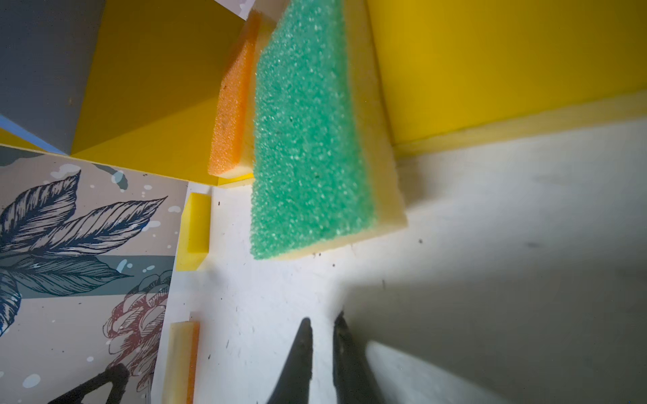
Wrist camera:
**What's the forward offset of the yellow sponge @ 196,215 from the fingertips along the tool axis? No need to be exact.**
Roughly 21 centimeters.

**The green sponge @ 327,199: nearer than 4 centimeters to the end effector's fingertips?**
Nope.

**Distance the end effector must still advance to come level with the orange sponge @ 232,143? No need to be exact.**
Roughly 10 centimeters.

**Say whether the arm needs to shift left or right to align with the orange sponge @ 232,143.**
Left.

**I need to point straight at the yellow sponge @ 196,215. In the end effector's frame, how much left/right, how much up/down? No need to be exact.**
17 centimeters left, then 7 centimeters down.

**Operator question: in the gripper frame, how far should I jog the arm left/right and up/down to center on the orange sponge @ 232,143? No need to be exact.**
6 centimeters left, then 5 centimeters up.

